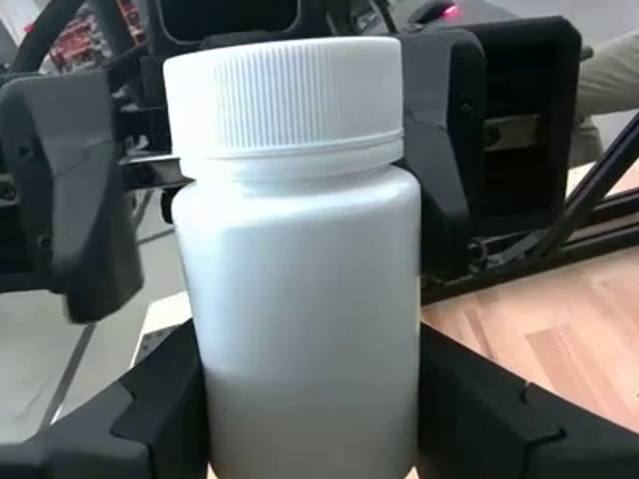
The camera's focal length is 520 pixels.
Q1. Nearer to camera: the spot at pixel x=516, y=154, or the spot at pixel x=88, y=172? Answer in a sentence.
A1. The spot at pixel x=88, y=172 is closest.

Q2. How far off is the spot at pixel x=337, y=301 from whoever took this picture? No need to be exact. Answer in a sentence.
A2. It's about 3 inches away.

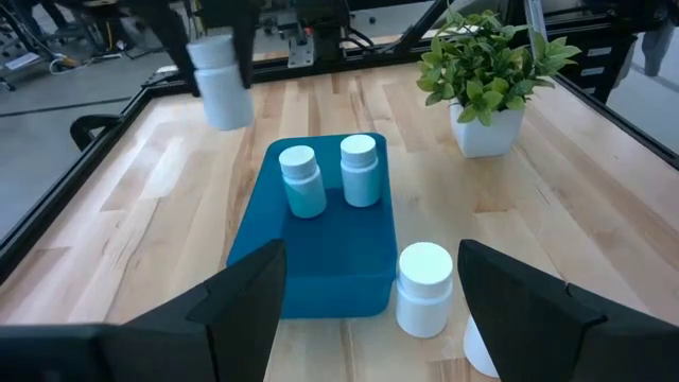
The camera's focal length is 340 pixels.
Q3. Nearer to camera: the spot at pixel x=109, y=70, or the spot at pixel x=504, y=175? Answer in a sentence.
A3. The spot at pixel x=504, y=175 is closest.

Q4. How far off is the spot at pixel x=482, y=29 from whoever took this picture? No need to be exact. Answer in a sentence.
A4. It's about 14 inches away.

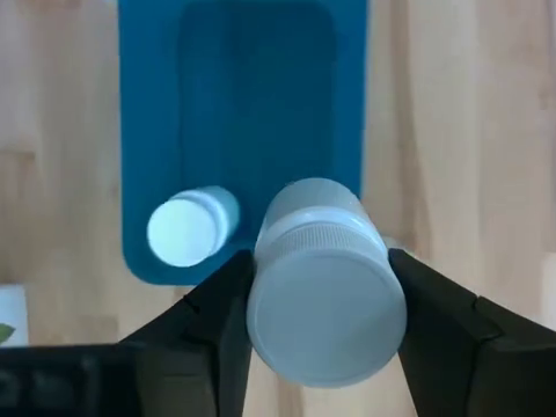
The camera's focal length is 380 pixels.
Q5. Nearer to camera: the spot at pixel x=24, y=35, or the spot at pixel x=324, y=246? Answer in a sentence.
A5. The spot at pixel x=324, y=246 is closest.

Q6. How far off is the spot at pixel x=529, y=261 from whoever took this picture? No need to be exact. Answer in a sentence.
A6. It's about 10 inches away.

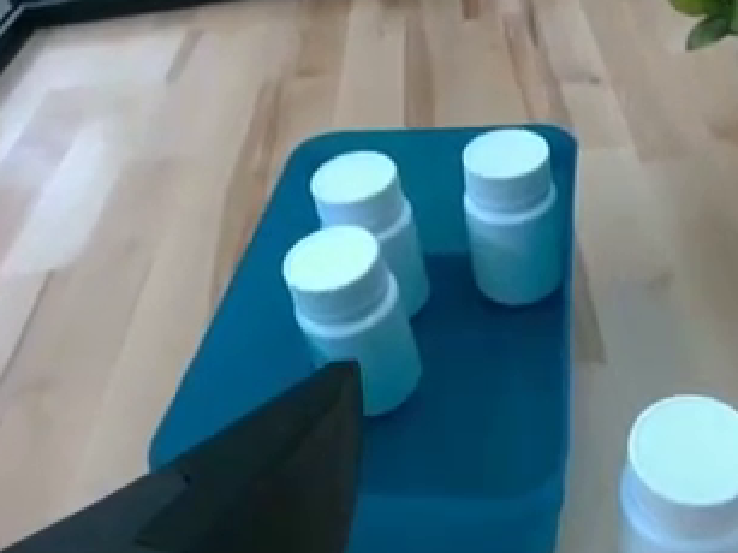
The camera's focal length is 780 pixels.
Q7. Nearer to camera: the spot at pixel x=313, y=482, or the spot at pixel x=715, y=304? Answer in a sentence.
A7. The spot at pixel x=313, y=482 is closest.

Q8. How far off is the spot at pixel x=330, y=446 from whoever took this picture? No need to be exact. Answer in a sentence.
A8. It's about 4 inches away.

